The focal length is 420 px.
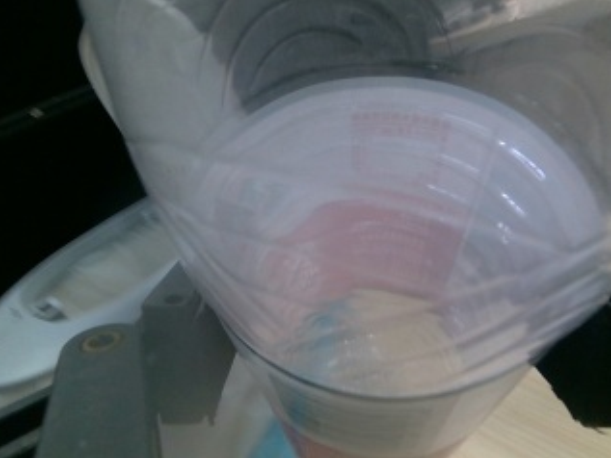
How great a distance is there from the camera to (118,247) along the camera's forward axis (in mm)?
359

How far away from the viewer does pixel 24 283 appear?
1.015 ft

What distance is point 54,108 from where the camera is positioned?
1.292 metres

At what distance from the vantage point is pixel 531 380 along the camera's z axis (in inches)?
13.52

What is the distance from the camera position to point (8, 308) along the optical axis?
29.2cm

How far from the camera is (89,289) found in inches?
13.05

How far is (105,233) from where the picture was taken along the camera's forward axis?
0.359 meters

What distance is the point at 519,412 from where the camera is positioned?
1.066 feet
